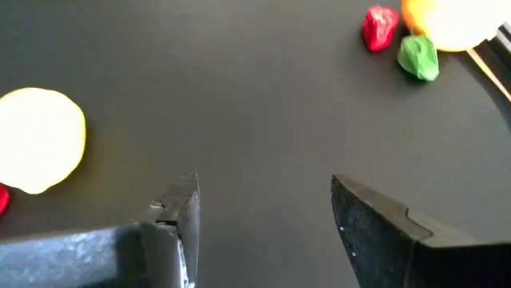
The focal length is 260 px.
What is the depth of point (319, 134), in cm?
20.3
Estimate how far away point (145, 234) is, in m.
0.043
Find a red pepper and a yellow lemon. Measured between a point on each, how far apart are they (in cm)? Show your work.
Red pepper: pixel (380, 22), depth ≈ 22.0 cm
Yellow lemon: pixel (41, 117), depth ≈ 16.3 cm
Difference in the image plane ≈ 25.7 cm
Depth difference = 22.0 − 16.3 = 5.7 cm
Distance = √(difference in the image plane² + depth difference²) = √(25.7² + 5.7²) = 26.3 cm
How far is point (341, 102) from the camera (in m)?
0.214
